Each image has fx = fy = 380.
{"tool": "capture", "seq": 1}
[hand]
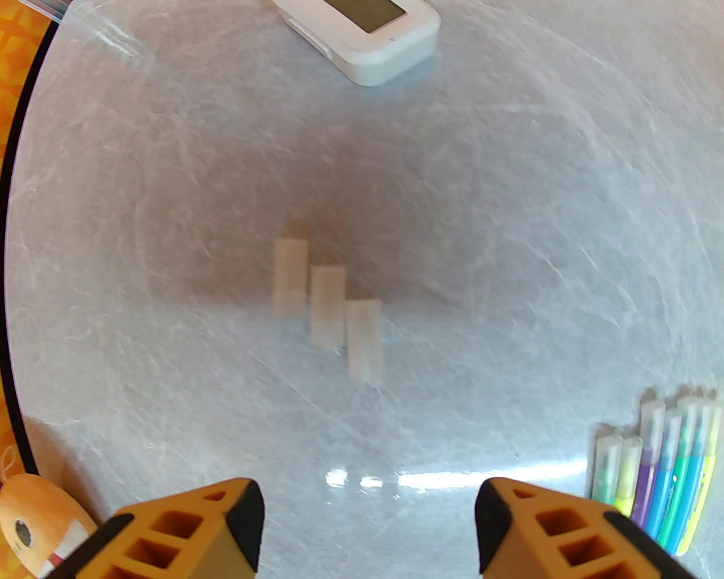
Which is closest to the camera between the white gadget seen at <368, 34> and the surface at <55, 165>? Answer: the white gadget seen at <368, 34>
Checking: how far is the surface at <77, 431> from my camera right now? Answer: 8.3 inches
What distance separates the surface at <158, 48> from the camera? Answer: 7.2 inches
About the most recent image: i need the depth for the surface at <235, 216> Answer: 7.1 inches
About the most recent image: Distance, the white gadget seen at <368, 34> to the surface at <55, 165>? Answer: 9.7 inches
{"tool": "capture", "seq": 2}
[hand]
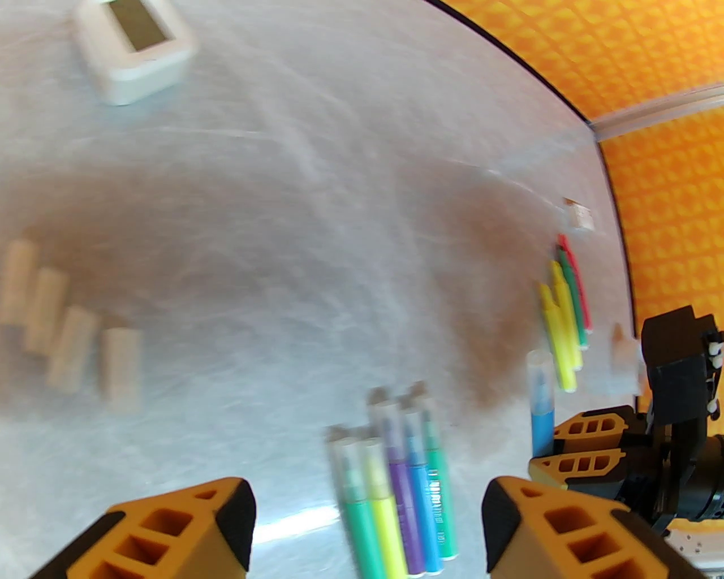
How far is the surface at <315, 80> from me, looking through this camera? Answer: 8.7 inches
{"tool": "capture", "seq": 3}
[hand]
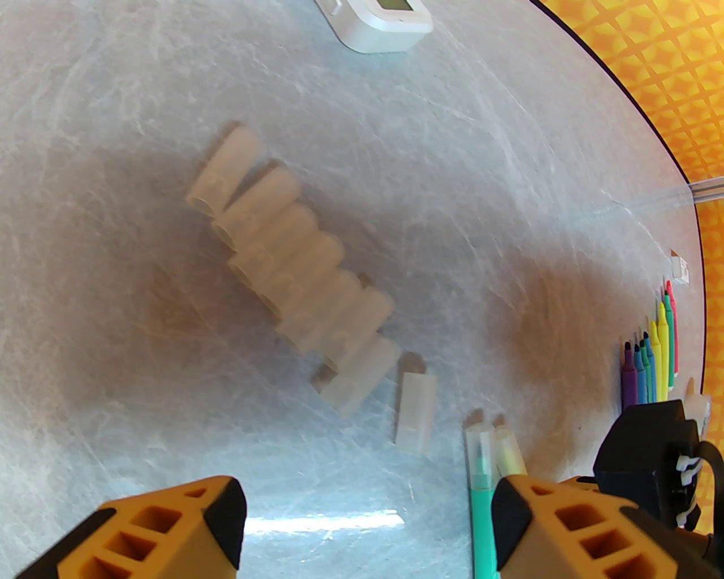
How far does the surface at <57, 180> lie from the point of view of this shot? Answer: 4.3 inches
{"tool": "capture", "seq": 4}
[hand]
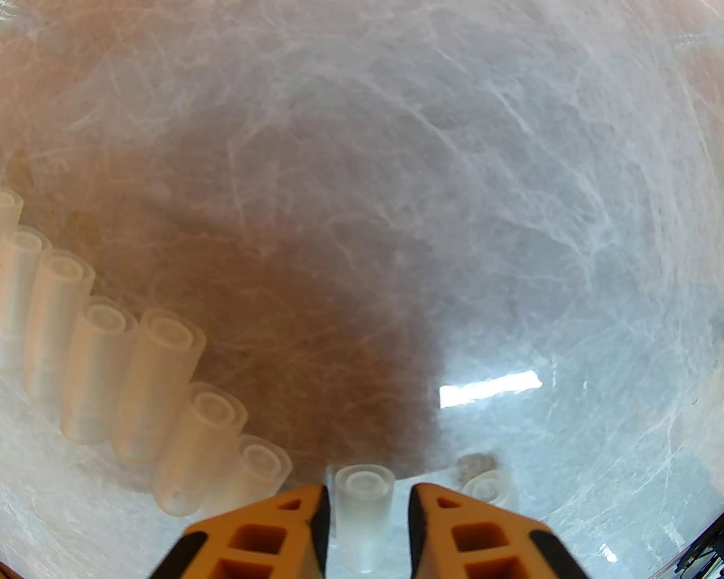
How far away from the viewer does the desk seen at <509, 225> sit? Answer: 3.2 inches
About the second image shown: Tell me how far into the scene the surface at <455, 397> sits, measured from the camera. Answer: 10.1 inches
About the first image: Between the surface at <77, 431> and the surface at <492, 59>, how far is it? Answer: 14.4 inches
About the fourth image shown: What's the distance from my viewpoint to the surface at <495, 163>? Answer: 3.0 inches
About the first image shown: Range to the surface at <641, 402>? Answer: 6.3 inches
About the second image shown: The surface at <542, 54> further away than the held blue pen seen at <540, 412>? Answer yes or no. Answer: yes
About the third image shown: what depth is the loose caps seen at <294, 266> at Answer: 5.6 inches
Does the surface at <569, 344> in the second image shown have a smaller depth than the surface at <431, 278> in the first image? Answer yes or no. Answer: no
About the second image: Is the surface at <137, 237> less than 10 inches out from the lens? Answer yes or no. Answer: yes
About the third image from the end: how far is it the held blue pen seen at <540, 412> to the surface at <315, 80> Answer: 9.9 inches
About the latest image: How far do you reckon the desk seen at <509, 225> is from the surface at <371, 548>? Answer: 3.6 inches
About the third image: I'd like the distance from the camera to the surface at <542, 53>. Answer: 10.5 inches
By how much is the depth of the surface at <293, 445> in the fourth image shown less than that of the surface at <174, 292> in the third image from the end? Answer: 2.8 inches
